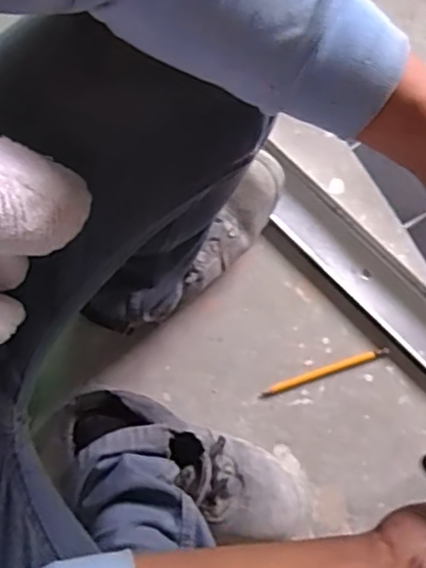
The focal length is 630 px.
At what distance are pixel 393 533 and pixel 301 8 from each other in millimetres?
285

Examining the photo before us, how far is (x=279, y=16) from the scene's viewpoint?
0.287m

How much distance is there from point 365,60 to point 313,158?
539 mm

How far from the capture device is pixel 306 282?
819 mm

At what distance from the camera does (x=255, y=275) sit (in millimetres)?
822

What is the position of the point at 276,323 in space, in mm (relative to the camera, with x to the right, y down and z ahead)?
(82, 46, 817)

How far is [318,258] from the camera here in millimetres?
829

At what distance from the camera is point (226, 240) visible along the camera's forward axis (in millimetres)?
758

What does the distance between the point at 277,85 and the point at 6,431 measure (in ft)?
1.038

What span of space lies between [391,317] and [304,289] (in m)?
0.119

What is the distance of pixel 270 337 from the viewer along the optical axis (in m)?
0.814

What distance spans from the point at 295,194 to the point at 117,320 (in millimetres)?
296

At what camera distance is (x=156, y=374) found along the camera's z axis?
81.1cm

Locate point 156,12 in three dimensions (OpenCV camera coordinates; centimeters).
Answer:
(-2.9, -13.9, 30.3)

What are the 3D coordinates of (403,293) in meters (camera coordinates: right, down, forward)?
(0.248, 0.008, 0.825)

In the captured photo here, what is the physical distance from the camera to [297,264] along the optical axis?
0.818 metres

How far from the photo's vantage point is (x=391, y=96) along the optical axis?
0.990ft

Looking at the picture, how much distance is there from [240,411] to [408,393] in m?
0.210
